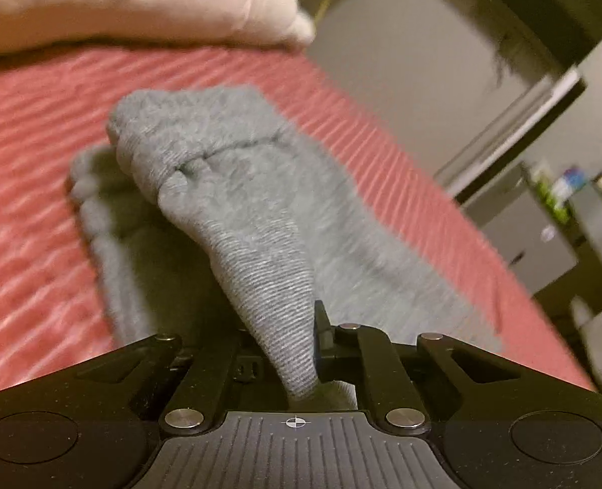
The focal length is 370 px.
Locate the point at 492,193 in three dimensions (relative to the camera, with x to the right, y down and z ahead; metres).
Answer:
(0.840, -0.214, 1.486)

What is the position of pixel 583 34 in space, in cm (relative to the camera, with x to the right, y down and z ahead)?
(131.3, -93.5, 115.6)

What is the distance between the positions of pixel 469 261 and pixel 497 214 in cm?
106.4

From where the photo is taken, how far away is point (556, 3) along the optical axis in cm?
115.0

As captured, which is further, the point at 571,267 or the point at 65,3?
the point at 571,267

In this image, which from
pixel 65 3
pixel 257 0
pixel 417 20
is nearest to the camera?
pixel 65 3

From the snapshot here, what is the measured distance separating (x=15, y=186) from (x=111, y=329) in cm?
8.5

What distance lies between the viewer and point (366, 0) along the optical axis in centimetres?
159.8

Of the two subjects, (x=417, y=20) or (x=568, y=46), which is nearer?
(x=568, y=46)

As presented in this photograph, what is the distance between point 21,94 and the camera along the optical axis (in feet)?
0.54

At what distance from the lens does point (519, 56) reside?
4.656 ft

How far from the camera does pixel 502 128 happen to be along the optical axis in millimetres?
1581

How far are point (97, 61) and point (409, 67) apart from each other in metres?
1.78

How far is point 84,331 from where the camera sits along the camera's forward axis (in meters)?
0.14

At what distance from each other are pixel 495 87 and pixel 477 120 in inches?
7.76

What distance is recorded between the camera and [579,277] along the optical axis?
4.387 ft

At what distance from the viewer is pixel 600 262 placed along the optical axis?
1264mm

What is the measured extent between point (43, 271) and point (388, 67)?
190.6cm

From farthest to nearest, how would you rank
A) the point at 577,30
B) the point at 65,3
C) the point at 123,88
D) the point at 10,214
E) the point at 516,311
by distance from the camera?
the point at 577,30 > the point at 516,311 > the point at 123,88 > the point at 65,3 > the point at 10,214

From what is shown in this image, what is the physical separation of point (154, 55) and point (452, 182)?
61.19 inches

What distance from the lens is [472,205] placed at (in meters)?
1.56

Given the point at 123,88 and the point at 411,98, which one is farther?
the point at 411,98

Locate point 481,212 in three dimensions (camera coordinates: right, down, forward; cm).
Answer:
(77.2, -12.9, 147.4)
